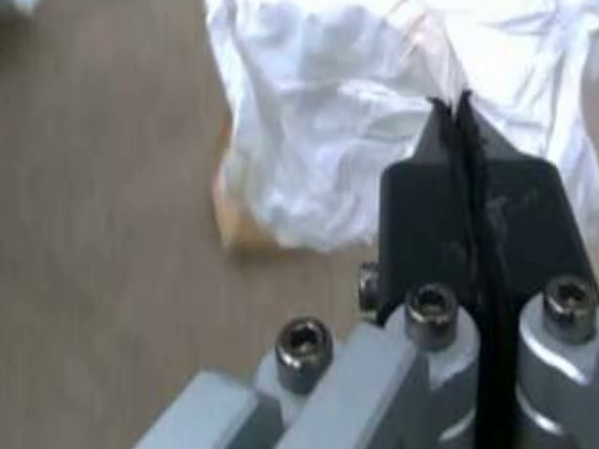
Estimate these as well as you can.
What's the distance to the spot at (241, 236) from the camera position? No need to be exact.
Answer: 66 cm
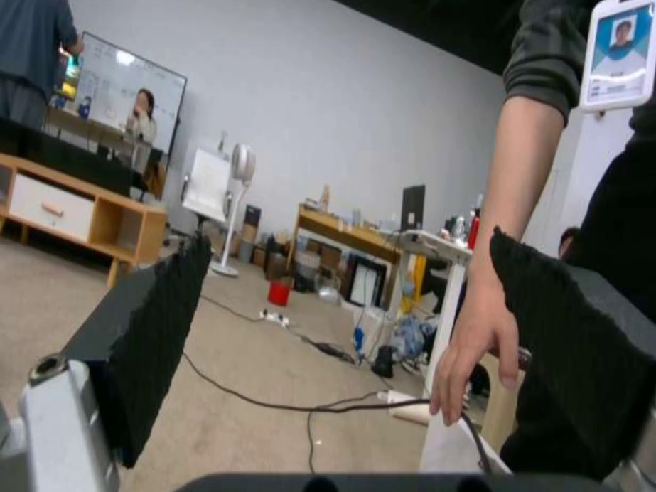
What's the distance to the spot at (259, 238) from the camera position? No need to be exact.
Answer: 497 cm
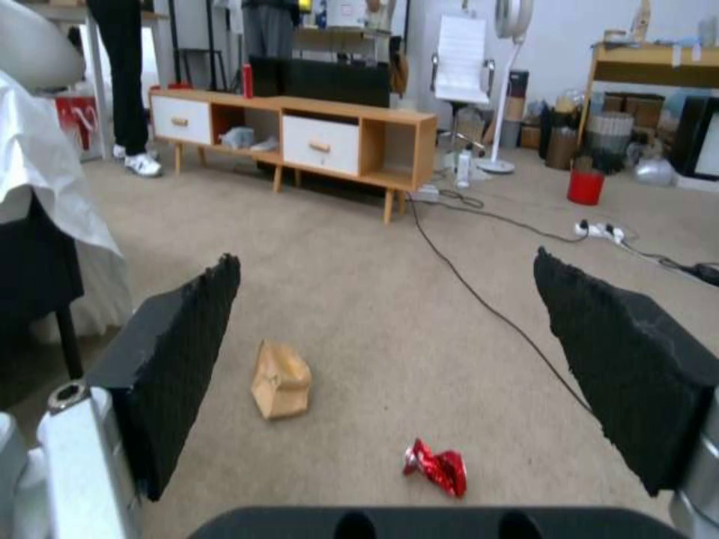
What's the distance to the spot at (259, 130) from the camera position? No need to be exact.
Answer: 216 cm
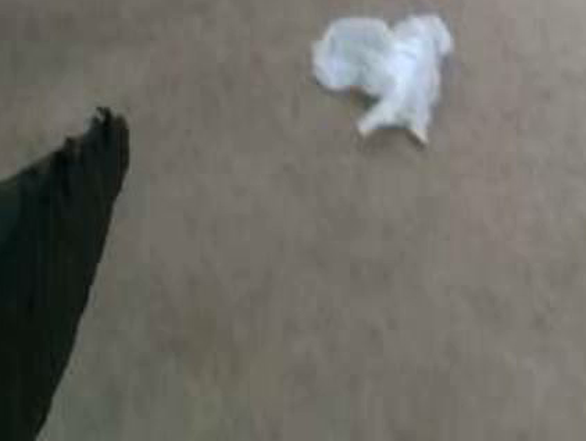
What's the distance to the spot at (174, 41) from the camera position? No need to be exact.
Answer: 51 cm
